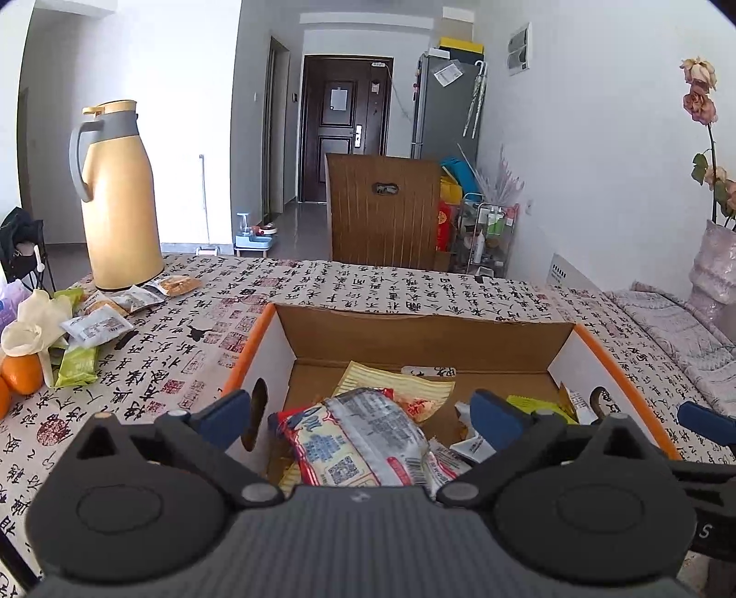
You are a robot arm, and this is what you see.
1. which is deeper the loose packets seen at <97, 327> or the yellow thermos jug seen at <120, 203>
The farther one is the yellow thermos jug.
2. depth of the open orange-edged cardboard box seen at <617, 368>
It's about 25.0 cm away.
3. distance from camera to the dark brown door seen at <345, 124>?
Estimated at 413.0 cm.
